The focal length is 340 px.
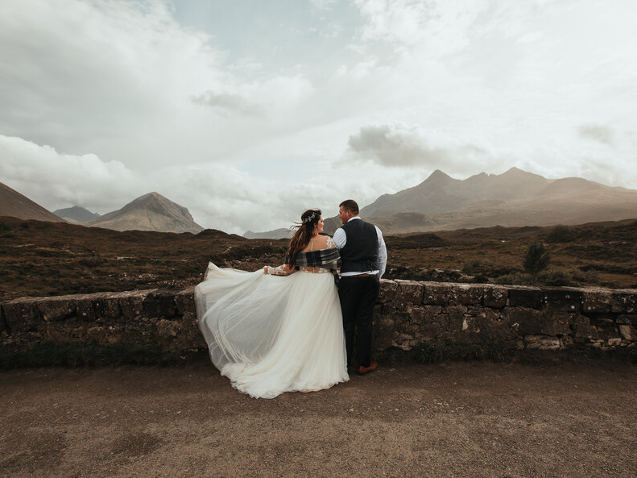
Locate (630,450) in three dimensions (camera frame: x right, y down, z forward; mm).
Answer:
(2591, 1762, 2727)

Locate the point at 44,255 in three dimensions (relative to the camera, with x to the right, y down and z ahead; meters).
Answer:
(-28.18, 1.76, 35.45)

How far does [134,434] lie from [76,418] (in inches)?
32.1

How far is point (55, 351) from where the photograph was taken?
490cm

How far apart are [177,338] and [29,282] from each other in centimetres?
2221

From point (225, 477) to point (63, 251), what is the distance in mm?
46073

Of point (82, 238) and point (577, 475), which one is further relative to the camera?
point (82, 238)

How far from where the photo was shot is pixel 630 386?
3.86 m

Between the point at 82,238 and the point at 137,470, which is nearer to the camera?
the point at 137,470

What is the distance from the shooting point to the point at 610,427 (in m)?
3.07

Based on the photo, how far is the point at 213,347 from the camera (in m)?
4.64

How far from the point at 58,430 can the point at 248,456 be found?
6.71ft

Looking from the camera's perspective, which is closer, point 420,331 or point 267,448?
point 267,448

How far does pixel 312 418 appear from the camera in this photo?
11.0ft

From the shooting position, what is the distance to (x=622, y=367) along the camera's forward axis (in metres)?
4.33

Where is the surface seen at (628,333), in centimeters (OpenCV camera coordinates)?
(432, 132, 462)

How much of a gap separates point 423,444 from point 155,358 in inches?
147

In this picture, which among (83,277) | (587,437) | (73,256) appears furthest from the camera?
(73,256)

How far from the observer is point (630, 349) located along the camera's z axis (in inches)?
179

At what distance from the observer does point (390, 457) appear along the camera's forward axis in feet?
8.98

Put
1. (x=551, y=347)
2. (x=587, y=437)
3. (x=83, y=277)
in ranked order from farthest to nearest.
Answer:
1. (x=83, y=277)
2. (x=551, y=347)
3. (x=587, y=437)

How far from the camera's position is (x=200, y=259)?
114 feet

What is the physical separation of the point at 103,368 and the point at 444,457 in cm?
446
